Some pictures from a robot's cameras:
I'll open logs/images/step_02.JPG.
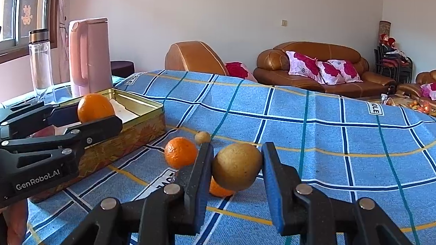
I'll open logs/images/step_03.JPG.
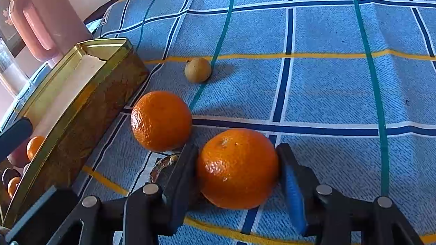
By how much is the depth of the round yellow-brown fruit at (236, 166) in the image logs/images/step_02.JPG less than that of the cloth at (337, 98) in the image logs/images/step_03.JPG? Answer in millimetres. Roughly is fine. 47 millimeters
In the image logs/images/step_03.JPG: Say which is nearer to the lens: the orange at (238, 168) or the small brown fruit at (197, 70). the orange
